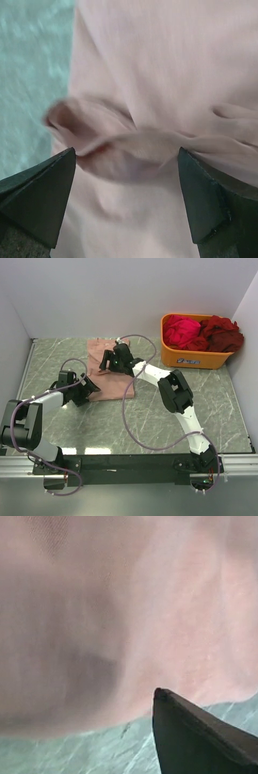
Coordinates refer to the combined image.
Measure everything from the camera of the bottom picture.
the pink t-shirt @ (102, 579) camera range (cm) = 16.2
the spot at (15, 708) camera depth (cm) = 15.1
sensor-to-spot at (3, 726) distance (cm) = 15.2
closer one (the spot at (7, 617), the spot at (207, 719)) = spot at (207, 719)
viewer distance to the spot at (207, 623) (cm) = 23.6
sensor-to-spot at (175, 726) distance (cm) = 12.6
